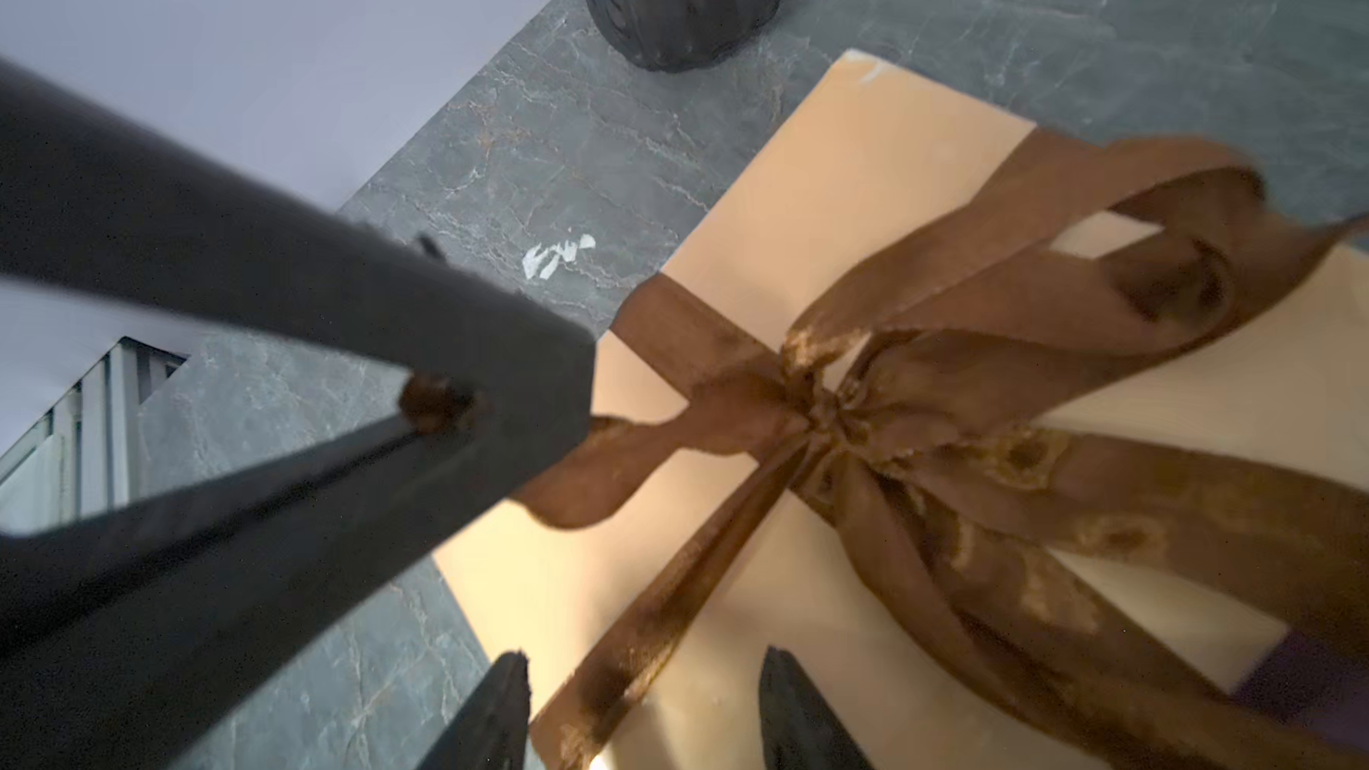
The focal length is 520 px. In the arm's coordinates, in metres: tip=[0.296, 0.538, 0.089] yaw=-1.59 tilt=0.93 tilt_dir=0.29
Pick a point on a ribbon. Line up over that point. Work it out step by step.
Ribbon: pixel (617, 661)
Going straight down, the gripper lands at: (656, 683)
Error right in the image ≈ -0.008 m
Error up in the image ≈ 0.003 m
Image right, in the arm's axes = (cos(yaw), sin(yaw)) = (cos(-1.59), sin(-1.59)) = (-0.019, -1.000)
Image up, in the arm's axes = (-sin(yaw), cos(yaw)) = (1.000, -0.019)
Move = error right * image right + error up * image up = -0.008 * (-0.019, -1.000) + 0.003 * (1.000, -0.019) = (0.003, 0.008) m
New position = tip + move = (0.296, 0.538) + (0.003, 0.008) = (0.299, 0.546) m
Distance to move = sqrt(0.003^2 + 0.008^2) = 0.009 m
Lined up before the move (within 0.02 m)? 0.009 < 0.02, so yes
